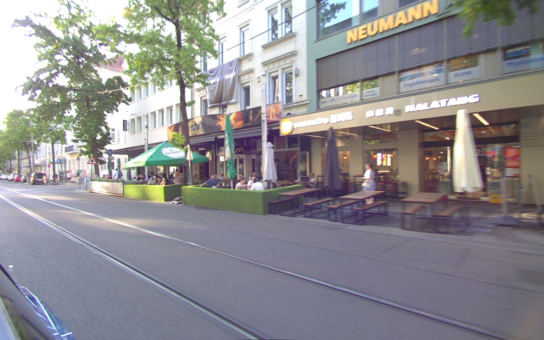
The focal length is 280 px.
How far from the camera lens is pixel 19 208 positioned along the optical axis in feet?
44.2

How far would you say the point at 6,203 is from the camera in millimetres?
15300

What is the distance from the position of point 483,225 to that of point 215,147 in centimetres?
1713

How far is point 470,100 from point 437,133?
12.7 ft

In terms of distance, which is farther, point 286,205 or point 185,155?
point 185,155

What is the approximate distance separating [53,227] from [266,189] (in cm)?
706

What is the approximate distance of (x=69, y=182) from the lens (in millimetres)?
40533

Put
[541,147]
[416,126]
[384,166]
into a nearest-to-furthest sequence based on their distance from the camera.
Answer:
[541,147] < [416,126] < [384,166]

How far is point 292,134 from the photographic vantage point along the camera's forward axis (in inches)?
501

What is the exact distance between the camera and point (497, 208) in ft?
29.1

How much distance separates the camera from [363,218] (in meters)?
8.47

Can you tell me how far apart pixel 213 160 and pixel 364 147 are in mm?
11622

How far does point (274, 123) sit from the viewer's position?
13653mm

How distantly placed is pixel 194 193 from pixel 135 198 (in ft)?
22.0

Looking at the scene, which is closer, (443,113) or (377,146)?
(443,113)

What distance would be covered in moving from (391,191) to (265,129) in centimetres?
613

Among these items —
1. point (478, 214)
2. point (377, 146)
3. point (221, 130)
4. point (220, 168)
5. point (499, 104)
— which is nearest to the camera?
point (499, 104)

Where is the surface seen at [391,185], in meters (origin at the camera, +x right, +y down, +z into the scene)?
(5.32, 0.70, 12.17)

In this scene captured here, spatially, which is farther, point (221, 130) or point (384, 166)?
point (384, 166)

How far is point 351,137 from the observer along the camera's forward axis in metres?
13.4

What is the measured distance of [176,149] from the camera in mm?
17813

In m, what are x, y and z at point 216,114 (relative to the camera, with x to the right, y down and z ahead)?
(-3.05, -3.13, 16.84)

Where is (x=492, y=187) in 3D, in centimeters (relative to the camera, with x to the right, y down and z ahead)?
(1311, 108, 1652)
